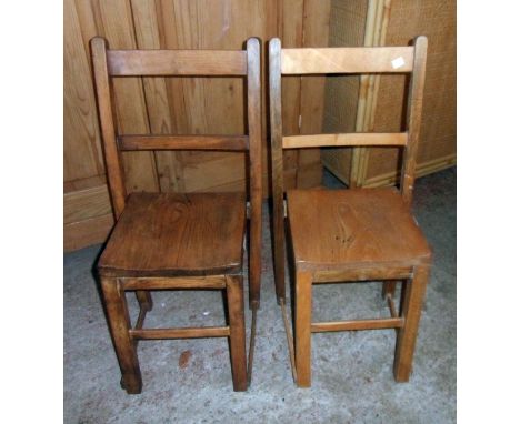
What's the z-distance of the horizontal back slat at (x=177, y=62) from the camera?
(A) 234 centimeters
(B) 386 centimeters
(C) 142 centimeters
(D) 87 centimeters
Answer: C
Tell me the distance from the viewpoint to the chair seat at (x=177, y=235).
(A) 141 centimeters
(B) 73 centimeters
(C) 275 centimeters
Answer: A
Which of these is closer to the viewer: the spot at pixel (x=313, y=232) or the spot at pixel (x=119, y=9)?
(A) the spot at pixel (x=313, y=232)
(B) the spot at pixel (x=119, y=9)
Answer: A
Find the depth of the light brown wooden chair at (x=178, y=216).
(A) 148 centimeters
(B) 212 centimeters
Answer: A
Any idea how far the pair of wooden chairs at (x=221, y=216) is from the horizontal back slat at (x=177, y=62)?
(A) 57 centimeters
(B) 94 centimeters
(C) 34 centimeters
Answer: C
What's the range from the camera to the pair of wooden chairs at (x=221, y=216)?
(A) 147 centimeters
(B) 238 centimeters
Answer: A
